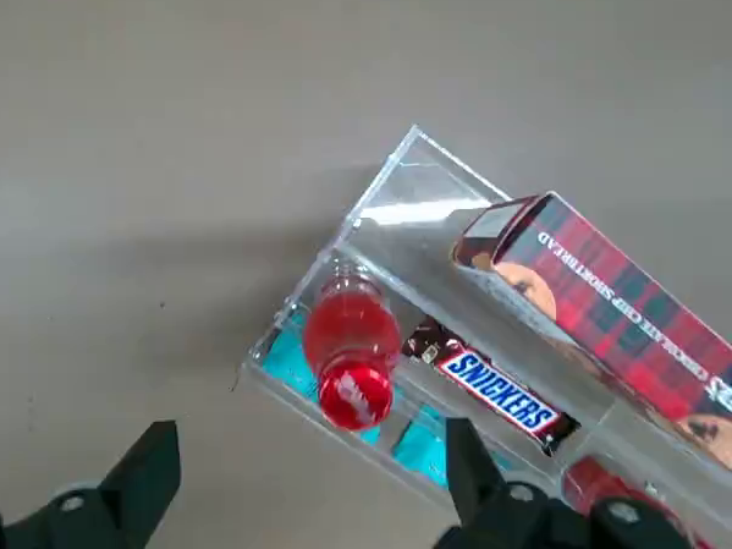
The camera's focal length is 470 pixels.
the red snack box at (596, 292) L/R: right
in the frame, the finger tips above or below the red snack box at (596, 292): below
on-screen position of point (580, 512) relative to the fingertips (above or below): below
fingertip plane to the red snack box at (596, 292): 4.3cm
